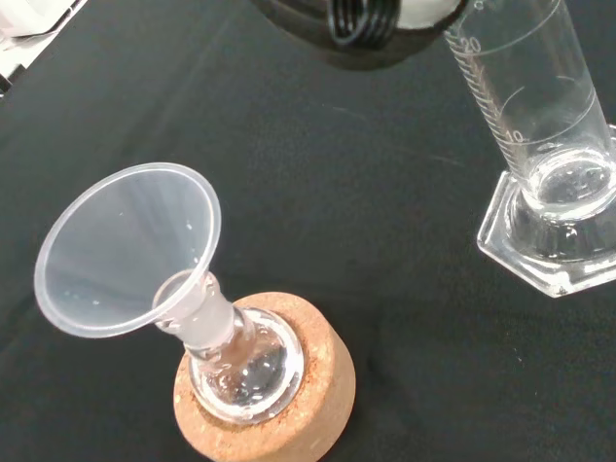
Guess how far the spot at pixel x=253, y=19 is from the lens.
20.3 inches.
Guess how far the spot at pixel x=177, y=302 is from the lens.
6.7 inches.
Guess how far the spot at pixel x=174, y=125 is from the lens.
18.2 inches.
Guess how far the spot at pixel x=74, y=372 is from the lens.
13.7 inches.
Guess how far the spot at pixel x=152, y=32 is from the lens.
22.6 inches.
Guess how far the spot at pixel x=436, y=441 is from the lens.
9.7 inches.
